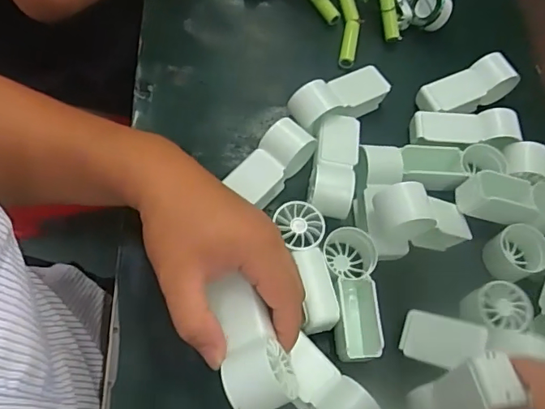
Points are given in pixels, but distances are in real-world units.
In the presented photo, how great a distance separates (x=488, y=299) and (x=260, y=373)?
0.601ft

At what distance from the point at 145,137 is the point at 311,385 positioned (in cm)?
19.8

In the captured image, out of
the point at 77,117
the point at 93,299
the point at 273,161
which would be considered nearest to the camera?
the point at 77,117

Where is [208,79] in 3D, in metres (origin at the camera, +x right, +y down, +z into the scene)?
(-0.058, -0.114, 0.459)

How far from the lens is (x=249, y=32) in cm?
48.5

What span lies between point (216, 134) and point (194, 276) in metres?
0.178

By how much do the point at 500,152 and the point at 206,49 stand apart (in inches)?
11.06

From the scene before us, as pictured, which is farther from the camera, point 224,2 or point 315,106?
point 224,2

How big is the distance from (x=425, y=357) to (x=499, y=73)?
0.270 metres

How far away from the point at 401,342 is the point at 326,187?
126mm

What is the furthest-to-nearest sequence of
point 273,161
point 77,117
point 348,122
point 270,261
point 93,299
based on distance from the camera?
point 93,299
point 348,122
point 273,161
point 77,117
point 270,261

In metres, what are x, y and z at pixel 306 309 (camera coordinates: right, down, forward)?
(0.023, 0.071, 0.339)

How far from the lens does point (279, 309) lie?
0.307 meters

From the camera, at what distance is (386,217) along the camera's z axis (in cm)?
36.6

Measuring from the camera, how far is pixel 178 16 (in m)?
0.482

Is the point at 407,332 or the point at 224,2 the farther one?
the point at 224,2

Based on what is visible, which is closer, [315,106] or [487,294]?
[487,294]

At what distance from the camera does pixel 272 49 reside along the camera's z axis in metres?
0.483

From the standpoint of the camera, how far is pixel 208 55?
0.468m

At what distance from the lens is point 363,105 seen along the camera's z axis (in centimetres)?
44.2

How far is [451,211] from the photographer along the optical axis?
0.400 meters

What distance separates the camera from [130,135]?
334 millimetres

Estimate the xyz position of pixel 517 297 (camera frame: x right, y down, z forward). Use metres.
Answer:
(0.179, 0.068, 0.367)
